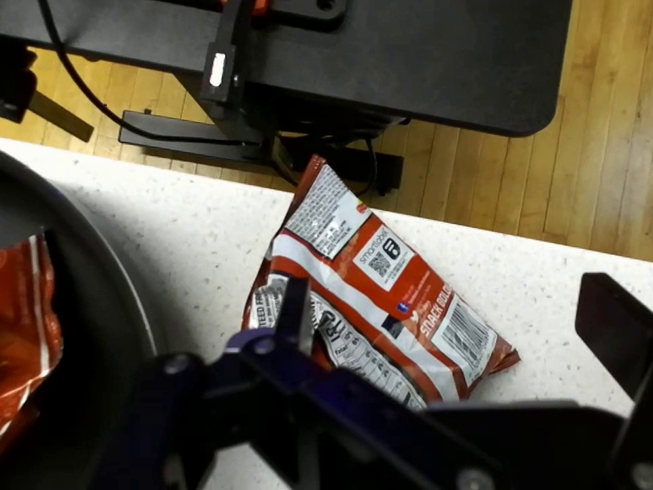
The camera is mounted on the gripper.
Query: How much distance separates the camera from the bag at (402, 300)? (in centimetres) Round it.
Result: 24
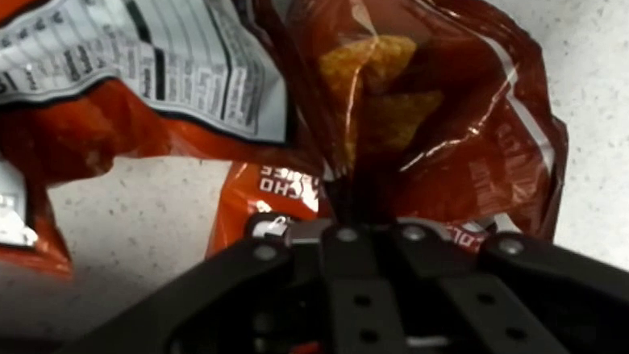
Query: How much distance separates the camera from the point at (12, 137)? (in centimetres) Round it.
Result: 14
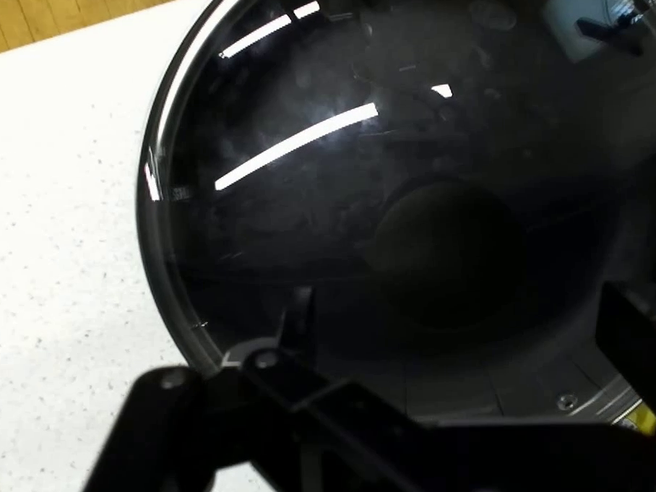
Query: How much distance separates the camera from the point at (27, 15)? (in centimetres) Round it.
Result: 114
